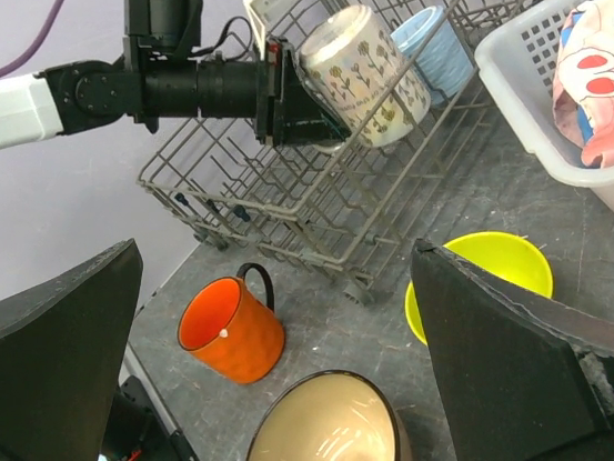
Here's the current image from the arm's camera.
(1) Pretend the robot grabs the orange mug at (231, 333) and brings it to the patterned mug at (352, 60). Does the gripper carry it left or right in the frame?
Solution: right
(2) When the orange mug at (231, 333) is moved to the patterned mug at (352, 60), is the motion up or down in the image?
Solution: up
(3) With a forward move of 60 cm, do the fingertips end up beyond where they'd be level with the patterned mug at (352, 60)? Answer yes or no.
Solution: yes
